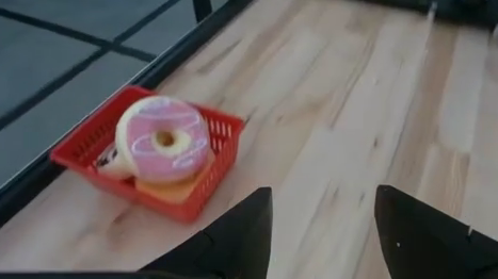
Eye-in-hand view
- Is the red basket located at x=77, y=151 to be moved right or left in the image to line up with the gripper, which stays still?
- Right.
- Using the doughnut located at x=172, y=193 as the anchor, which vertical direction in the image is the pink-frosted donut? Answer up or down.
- Up.
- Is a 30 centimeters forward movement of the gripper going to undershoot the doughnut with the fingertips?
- No.
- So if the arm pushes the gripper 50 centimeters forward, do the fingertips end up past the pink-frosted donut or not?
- Yes.
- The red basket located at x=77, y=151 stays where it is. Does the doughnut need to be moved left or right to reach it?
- Left.
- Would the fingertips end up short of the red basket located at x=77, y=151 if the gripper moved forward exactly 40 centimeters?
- No.
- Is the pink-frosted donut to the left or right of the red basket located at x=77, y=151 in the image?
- Right.
